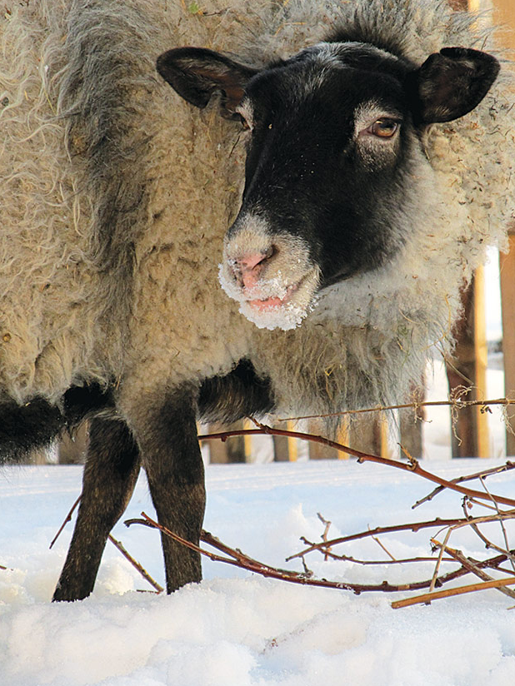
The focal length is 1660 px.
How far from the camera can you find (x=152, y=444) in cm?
456

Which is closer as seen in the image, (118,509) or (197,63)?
(197,63)

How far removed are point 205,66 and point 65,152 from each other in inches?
17.5

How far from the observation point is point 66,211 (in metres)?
4.47

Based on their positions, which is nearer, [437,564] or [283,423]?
[437,564]

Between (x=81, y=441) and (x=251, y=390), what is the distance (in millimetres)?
4412

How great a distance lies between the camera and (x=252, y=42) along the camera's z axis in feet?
16.0

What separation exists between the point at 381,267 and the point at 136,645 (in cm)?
145

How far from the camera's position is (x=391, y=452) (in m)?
9.25

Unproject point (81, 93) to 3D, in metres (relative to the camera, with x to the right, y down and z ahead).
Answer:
(-0.48, -0.68, 4.55)

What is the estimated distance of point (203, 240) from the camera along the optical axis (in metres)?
4.60

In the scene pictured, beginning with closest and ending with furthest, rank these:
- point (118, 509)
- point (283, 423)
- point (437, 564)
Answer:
1. point (437, 564)
2. point (118, 509)
3. point (283, 423)

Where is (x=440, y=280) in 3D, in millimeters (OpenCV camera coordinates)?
(554, -188, 5032)

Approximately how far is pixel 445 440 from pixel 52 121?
8076 mm

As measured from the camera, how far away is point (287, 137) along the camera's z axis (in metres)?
4.23

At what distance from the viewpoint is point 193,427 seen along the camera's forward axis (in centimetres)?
465

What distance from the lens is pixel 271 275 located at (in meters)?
3.90

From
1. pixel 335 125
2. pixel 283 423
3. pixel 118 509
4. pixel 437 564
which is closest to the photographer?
pixel 437 564

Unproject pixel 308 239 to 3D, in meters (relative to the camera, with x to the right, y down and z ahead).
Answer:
(0.12, -0.25, 4.04)

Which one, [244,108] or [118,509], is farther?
[118,509]

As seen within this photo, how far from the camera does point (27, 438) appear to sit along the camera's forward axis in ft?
15.9

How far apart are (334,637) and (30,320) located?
52.4 inches

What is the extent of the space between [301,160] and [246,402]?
113cm
